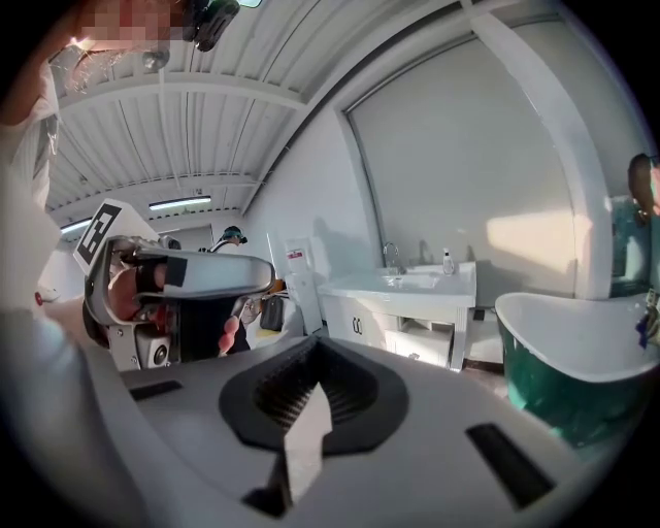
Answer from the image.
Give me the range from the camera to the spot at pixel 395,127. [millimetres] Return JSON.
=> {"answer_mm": 1011}
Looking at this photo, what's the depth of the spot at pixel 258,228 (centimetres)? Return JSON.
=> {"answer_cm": 358.0}
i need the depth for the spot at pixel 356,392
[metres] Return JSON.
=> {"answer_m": 0.067}
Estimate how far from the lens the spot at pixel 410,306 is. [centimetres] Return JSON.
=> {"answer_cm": 68.2}
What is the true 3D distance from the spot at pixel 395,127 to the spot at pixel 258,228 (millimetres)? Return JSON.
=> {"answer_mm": 3431}
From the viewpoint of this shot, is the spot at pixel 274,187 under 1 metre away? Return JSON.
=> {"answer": false}
